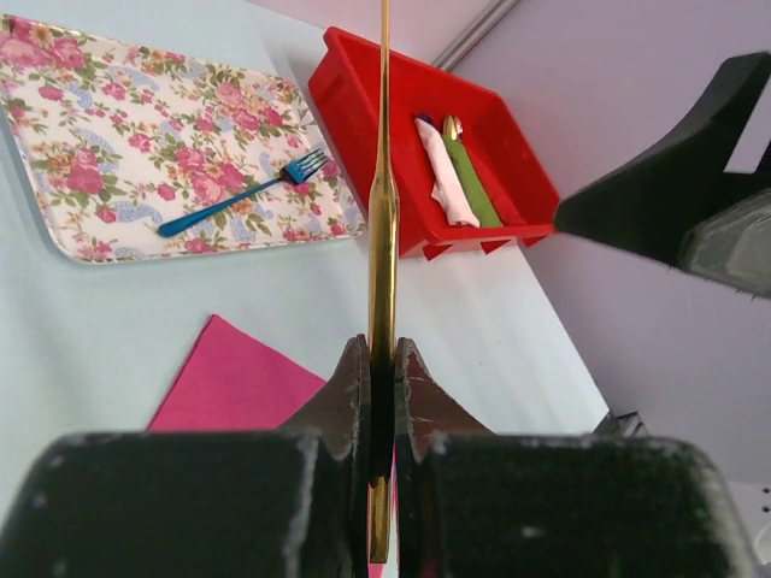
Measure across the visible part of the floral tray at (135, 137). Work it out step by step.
True size ≈ 30.1 cm
Edge pixels: (13, 130), (358, 209)
Size in the image = √((358 - 13)² + (209 - 130)²) = 354 px
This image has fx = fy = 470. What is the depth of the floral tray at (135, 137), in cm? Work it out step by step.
Depth = focal length · true size / size in the image = 470 · 30.1 / 354 = 40.0 cm
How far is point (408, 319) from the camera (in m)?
0.517
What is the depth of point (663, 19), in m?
0.698
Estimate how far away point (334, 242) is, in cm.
49.3
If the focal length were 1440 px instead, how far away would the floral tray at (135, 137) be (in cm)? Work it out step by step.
Depth = focal length · true size / size in the image = 1440 · 30.1 / 354 = 122.4 cm
